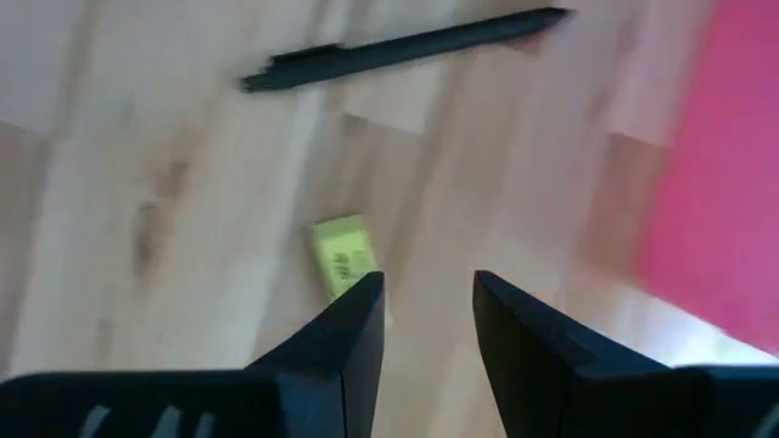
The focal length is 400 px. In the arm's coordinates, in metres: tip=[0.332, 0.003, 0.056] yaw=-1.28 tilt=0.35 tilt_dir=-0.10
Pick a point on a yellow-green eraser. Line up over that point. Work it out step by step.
Yellow-green eraser: pixel (342, 254)
Where the gripper would land: (400, 256)
Gap right in the picture: about -0.025 m
Gap up in the picture: about 0.002 m
Picture right, in the arm's axes = (cos(yaw), sin(yaw)) = (cos(-1.28), sin(-1.28)) = (0.287, -0.958)
Picture up, in the arm's axes = (-sin(yaw), cos(yaw)) = (0.958, 0.287)
Move = gap right * picture right + gap up * picture up = -0.025 * (0.287, -0.958) + 0.002 * (0.958, 0.287) = (-0.005, 0.025) m
New position = tip + move = (0.332, 0.003) + (-0.005, 0.025) = (0.327, 0.028) m
Length of the move = sqrt((-0.005)^2 + 0.025^2) = 0.025 m
Lined up already (within 0.02 m)? 0.025 >= 0.02, so no
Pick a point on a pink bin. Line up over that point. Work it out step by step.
Pink bin: pixel (721, 183)
Where the gripper would land: (400, 256)
Gap right in the picture: about 0.166 m
Gap up in the picture: about 0.036 m
Picture right, in the arm's axes = (cos(yaw), sin(yaw)) = (cos(-1.28), sin(-1.28)) = (0.287, -0.958)
Picture up, in the arm's axes = (-sin(yaw), cos(yaw)) = (0.958, 0.287)
Move = gap right * picture right + gap up * picture up = 0.166 * (0.287, -0.958) + 0.036 * (0.958, 0.287) = (0.082, -0.149) m
New position = tip + move = (0.332, 0.003) + (0.082, -0.149) = (0.414, -0.146) m
Length of the move = sqrt(0.082^2 + (-0.149)^2) = 0.170 m
Lined up already (within 0.02 m)? 0.170 >= 0.02, so no
